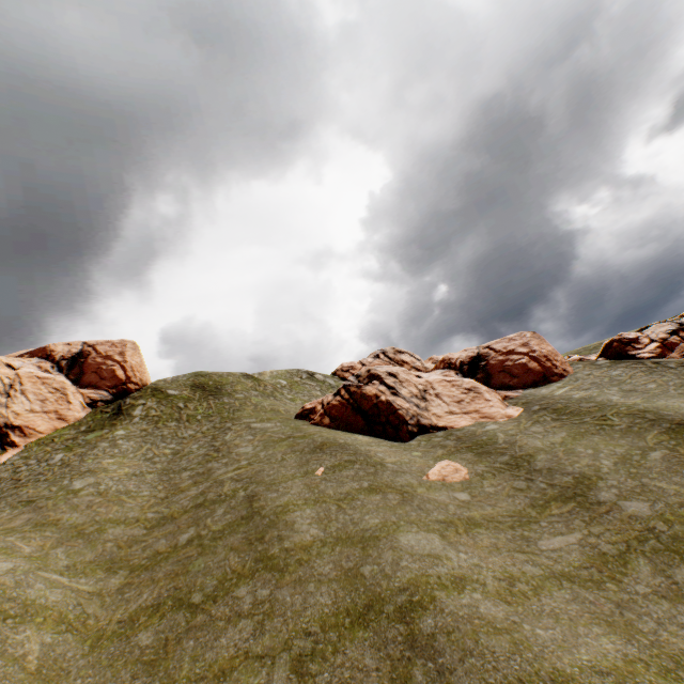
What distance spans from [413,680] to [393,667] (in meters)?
0.55

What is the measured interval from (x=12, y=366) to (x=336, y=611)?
4432cm

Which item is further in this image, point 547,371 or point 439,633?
point 547,371

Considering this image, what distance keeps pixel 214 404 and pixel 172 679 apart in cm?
2889

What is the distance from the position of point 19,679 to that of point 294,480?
11.6m

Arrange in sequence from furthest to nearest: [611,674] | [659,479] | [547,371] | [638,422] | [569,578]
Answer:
1. [547,371]
2. [638,422]
3. [659,479]
4. [569,578]
5. [611,674]

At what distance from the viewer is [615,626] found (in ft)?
30.2

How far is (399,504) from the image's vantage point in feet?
51.1

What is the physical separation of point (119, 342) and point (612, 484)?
169 feet

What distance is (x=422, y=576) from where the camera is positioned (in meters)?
10.9

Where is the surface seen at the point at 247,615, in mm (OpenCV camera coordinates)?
(-3003, 8671, 10859)

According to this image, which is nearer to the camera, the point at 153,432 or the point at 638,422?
the point at 638,422

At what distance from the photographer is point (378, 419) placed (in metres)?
27.3

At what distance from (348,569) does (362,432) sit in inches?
607

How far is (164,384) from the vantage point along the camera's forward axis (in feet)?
140

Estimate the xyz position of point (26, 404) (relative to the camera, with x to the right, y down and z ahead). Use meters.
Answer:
(-31.63, 6.26, 34.25)

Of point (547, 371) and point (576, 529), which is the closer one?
point (576, 529)

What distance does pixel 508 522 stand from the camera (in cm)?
1430

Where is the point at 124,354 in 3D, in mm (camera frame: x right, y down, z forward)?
(-28100, 1588, 44188)

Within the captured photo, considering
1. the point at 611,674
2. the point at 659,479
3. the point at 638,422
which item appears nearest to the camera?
the point at 611,674

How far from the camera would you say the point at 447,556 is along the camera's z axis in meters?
12.0

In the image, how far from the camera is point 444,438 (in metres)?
23.9

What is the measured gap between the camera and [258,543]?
45.7ft
